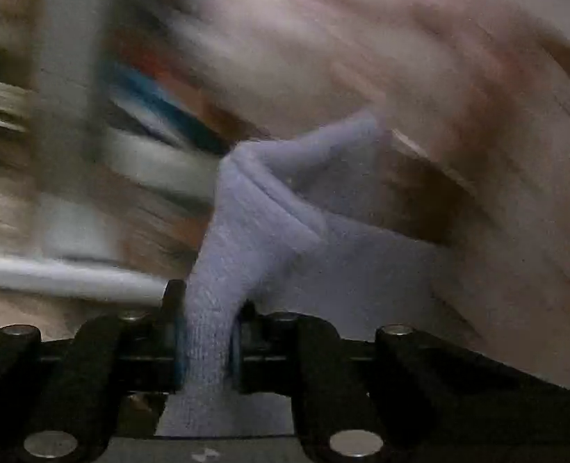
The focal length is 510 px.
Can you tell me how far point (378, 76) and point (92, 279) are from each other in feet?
1.325

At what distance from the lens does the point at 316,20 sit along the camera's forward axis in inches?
14.12

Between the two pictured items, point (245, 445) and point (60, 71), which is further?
point (60, 71)

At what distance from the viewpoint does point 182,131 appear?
0.511 m

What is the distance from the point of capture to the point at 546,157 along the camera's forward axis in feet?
0.808

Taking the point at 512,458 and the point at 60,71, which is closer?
the point at 512,458

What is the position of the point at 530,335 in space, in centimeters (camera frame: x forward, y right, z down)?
(25.0, 13.2, 5.8)

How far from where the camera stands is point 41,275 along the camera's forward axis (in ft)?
1.865

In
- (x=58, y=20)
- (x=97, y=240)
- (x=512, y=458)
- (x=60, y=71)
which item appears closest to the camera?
(x=512, y=458)

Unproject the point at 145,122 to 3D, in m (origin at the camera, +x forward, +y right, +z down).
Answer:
(0.507, -0.142, -0.112)

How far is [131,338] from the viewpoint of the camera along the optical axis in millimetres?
91

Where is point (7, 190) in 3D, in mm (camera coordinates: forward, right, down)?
(551, -330, -44)

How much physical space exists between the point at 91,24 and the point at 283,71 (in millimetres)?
186

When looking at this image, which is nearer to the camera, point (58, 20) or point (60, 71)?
point (58, 20)

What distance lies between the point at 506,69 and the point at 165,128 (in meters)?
0.348

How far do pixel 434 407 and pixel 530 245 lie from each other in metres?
0.220

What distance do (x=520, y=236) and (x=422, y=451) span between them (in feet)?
0.776

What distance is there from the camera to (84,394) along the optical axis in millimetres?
67

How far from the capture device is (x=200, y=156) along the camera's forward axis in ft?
1.665

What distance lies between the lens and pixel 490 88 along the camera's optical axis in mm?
289

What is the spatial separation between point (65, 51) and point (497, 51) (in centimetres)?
37.0

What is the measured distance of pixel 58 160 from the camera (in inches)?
20.80

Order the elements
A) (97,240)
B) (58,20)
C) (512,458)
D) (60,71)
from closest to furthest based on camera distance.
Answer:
(512,458), (58,20), (60,71), (97,240)
